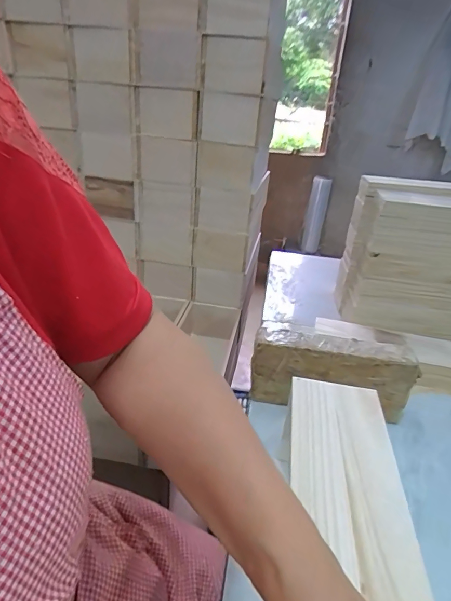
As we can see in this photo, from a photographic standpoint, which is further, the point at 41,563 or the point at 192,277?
the point at 192,277

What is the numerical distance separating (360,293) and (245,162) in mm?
345

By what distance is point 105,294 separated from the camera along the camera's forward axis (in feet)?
0.848

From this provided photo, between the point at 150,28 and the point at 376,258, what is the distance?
57.5cm

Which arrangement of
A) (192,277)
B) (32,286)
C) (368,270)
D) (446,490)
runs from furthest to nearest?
(192,277) → (368,270) → (446,490) → (32,286)

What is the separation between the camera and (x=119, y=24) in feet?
2.295

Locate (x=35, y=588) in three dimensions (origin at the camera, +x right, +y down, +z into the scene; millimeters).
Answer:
(-85, 129, 173)

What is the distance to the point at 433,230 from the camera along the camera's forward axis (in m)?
0.641

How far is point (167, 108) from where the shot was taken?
76.4 centimetres

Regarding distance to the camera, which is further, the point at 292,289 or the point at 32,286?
the point at 292,289

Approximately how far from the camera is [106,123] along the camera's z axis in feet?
2.604

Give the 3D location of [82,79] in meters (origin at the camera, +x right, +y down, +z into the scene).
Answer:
(-0.278, -0.431, 0.756)

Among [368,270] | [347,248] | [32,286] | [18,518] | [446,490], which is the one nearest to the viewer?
[18,518]

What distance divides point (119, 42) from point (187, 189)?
0.289 m

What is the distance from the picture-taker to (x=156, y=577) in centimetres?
36.3

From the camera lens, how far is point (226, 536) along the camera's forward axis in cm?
22.1

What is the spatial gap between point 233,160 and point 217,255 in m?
0.208

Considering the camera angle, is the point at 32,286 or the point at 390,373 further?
the point at 390,373

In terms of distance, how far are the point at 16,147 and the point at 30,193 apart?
0.077 ft

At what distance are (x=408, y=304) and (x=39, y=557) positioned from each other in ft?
2.219

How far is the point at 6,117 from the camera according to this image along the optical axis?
0.191m

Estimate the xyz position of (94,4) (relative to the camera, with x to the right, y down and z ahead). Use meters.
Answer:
(-0.232, -0.526, 0.688)

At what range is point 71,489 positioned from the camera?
19.7cm
